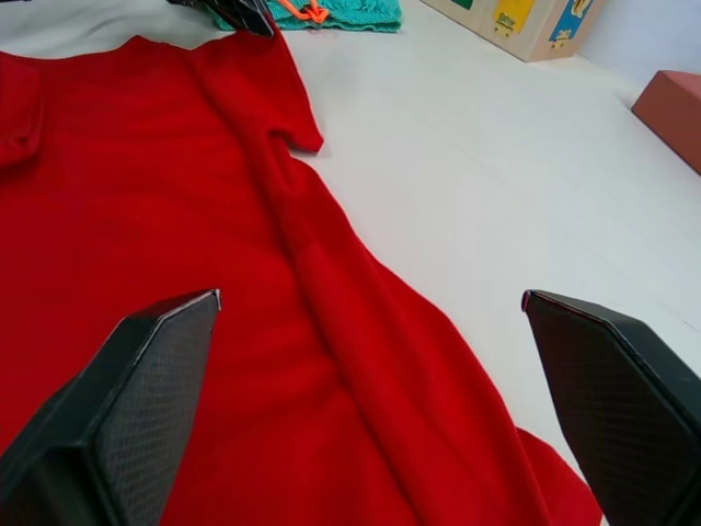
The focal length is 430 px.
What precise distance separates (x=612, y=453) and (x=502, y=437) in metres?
0.121

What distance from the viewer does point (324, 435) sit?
17.1 centimetres

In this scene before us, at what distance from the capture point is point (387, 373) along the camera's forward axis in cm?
19.3

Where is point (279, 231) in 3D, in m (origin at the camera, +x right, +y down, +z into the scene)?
(-0.041, -0.016, 0.247)

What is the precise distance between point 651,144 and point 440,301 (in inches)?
14.41

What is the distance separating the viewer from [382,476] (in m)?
0.163

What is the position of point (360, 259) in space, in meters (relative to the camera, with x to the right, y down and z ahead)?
(0.005, 0.000, 0.236)

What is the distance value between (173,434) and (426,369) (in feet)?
0.458

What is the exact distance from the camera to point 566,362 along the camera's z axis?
0.084 meters

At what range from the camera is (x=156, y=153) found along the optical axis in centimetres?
27.1

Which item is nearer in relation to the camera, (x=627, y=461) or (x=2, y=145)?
(x=627, y=461)

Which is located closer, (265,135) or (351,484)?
(351,484)

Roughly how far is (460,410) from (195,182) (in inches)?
7.73

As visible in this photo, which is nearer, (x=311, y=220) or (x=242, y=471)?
(x=242, y=471)

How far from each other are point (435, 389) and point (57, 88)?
1.035 ft

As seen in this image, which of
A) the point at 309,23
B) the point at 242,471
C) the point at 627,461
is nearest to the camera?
the point at 627,461

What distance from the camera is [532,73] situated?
20.80 inches

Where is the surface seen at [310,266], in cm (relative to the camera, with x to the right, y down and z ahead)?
(-2.1, 0.4, 22.7)

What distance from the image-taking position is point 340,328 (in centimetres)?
20.5

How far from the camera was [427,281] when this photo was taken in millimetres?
242

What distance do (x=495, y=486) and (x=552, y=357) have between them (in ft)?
0.345

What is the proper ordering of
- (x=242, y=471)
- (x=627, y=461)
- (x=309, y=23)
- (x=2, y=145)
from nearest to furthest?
1. (x=627, y=461)
2. (x=242, y=471)
3. (x=2, y=145)
4. (x=309, y=23)

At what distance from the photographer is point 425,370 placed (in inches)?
7.70
